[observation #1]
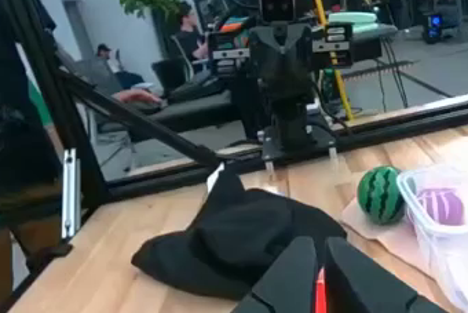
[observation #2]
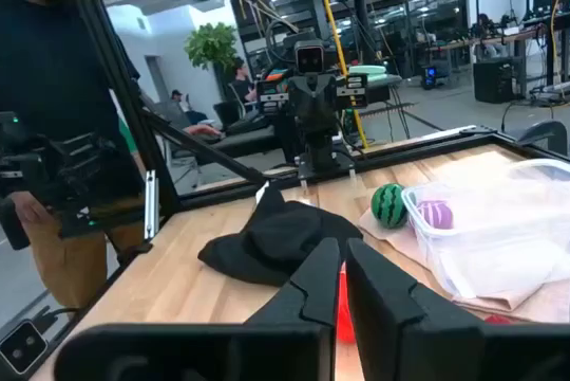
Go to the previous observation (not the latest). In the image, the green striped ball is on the right.
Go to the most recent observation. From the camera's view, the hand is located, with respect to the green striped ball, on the left.
